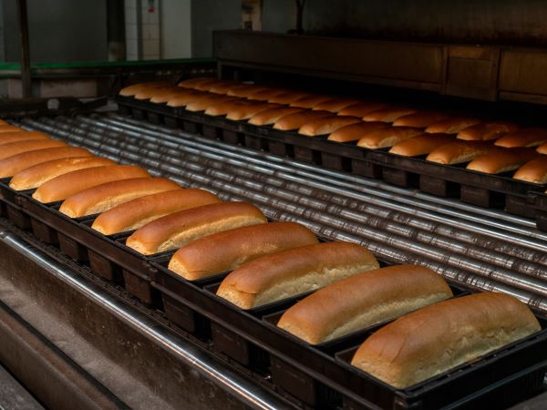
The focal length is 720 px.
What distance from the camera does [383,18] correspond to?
4734mm

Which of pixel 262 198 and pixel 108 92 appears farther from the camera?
pixel 108 92

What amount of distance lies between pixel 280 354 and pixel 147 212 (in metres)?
0.94

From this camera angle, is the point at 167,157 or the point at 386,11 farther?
the point at 386,11

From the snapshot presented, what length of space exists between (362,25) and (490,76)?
1.49m

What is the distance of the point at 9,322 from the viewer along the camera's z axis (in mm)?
2303

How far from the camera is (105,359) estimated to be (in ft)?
7.03

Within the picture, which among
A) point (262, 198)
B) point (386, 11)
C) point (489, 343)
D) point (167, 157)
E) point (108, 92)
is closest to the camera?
point (489, 343)

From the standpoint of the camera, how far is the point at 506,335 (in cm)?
166

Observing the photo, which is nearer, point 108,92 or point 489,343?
point 489,343

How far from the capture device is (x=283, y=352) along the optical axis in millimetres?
1577

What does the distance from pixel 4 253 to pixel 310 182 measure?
1378 mm

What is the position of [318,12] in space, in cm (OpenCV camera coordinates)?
(33, -142, 528)

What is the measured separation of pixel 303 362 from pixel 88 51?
32.6 feet

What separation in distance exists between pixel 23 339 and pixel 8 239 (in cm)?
64

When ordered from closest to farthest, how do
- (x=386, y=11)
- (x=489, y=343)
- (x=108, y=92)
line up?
(x=489, y=343)
(x=386, y=11)
(x=108, y=92)

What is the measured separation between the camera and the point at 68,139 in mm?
4383

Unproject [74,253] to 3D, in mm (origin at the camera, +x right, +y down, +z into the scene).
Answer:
(-669, 164, 2416)

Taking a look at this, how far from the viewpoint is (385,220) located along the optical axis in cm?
287

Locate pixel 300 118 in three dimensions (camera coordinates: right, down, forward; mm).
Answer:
(150, -479, 4004)

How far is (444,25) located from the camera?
4.30 metres

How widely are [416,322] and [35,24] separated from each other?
9638 millimetres

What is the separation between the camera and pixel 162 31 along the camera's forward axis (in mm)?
10781
